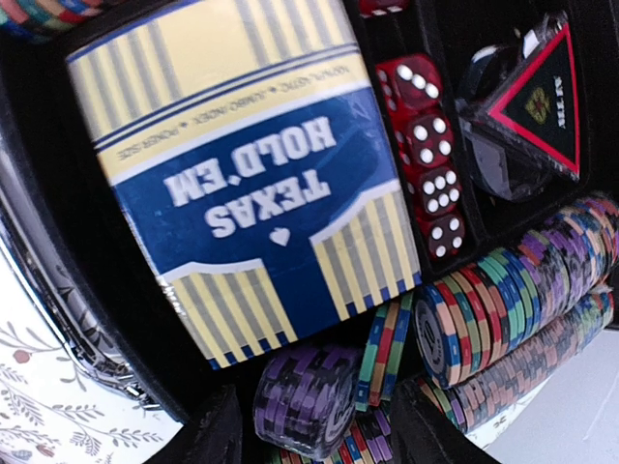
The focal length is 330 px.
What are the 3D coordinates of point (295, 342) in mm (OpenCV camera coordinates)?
(-5, 33, 95)

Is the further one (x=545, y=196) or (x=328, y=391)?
(x=545, y=196)

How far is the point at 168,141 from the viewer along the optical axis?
66 mm

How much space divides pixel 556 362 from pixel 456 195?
96 millimetres

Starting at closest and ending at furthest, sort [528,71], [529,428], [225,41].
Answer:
[225,41]
[528,71]
[529,428]

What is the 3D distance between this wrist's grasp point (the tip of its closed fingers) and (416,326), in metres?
0.042

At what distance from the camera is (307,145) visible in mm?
73

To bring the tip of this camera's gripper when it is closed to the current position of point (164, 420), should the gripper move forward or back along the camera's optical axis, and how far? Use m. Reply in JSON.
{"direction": "forward", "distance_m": 0.031}

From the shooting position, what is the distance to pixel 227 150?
6.9 centimetres

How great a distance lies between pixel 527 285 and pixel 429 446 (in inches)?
2.42

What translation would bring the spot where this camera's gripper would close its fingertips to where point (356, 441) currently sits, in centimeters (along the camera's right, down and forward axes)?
(1.5, 2.5, 1.0)

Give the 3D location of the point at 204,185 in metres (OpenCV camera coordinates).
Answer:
(-0.024, -0.010, 0.070)

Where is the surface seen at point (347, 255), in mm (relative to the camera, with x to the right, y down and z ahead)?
(9, 6, 83)

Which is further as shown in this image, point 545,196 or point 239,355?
point 545,196

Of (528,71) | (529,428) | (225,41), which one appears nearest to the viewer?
(225,41)

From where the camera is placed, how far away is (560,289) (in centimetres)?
9.2

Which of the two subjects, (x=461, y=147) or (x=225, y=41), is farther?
(x=461, y=147)

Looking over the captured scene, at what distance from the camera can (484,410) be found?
4.16 inches

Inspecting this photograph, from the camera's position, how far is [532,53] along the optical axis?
82 mm

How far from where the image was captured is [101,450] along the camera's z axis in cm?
12.3

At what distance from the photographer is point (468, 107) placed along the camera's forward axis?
88 millimetres

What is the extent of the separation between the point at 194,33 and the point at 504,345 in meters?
0.126

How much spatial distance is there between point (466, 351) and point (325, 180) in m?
0.067

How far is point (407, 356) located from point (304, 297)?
0.056 metres

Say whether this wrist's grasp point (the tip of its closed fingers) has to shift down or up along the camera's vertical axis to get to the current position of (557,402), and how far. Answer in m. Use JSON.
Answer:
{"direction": "down", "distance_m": 0.110}

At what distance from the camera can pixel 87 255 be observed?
61 millimetres
